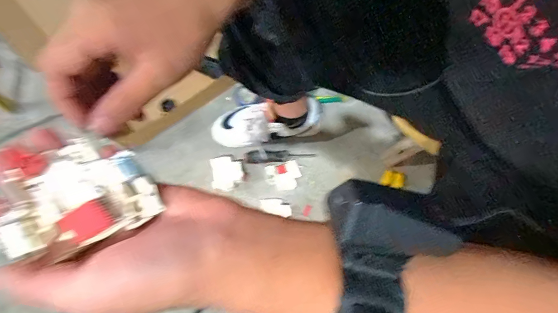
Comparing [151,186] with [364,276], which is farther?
[151,186]

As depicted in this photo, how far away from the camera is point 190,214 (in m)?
0.183

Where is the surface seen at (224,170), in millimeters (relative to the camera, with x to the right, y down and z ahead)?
(-130, 33, 763)

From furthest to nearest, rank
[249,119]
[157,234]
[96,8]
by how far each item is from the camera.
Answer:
[249,119] > [96,8] > [157,234]

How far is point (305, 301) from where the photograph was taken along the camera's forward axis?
0.555ft

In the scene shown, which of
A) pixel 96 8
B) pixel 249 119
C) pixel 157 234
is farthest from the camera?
pixel 249 119

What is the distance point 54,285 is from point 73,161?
7.5 centimetres

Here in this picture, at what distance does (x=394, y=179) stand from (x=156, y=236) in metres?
0.706

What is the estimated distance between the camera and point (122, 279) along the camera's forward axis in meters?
0.149

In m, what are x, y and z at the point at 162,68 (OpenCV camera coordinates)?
(-0.080, -0.060, 0.218)

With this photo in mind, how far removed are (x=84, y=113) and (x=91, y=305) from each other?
121 millimetres

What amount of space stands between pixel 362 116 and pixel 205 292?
0.745 m

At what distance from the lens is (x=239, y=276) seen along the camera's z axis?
0.167 m

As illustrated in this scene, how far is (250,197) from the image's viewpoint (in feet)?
2.500

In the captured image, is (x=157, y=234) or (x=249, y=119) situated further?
(x=249, y=119)

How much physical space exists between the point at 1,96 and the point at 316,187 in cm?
83.6

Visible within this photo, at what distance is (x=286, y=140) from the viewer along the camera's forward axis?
81.1 centimetres

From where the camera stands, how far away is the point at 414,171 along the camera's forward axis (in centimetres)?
79.1

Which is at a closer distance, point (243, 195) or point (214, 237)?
point (214, 237)

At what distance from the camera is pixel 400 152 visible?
2.366 ft

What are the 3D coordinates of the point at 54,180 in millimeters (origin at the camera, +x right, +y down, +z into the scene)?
(-133, 14, 188)

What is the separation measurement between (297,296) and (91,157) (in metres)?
0.147

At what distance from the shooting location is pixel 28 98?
854 mm
